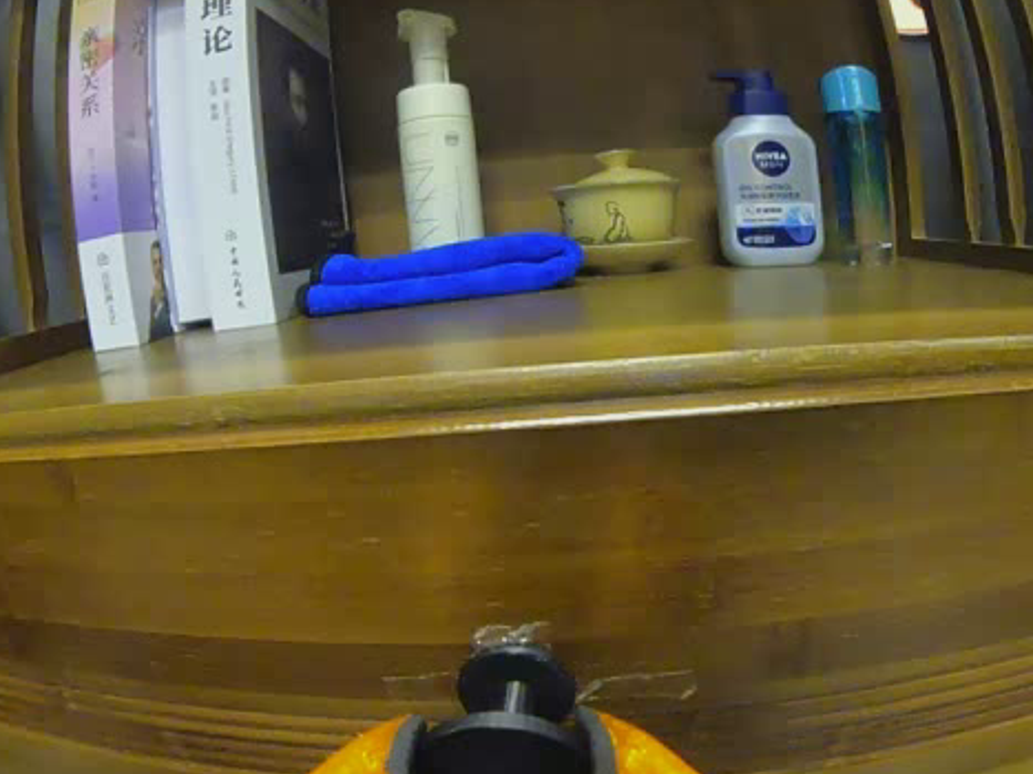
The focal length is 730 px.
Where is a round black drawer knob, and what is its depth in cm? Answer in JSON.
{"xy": [505, 757], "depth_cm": 12.7}
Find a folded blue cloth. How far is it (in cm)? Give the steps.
Location: (443, 273)
Opposite edges: (306, 289), (583, 255)
Span in the image = √((583 − 306)² + (289 − 255)²) = 279 px
Actual span ≈ 13.3 cm
Depth = focal length × actual span / span in the image = 730 × 13.3 / 279 = 34.8 cm
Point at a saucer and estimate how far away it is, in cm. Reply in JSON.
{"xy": [627, 255], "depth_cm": 38.6}
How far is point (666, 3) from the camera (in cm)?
41.2
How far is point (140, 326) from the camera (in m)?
0.316
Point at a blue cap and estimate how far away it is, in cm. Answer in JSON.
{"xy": [850, 91], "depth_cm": 34.3}
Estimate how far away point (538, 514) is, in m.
0.151
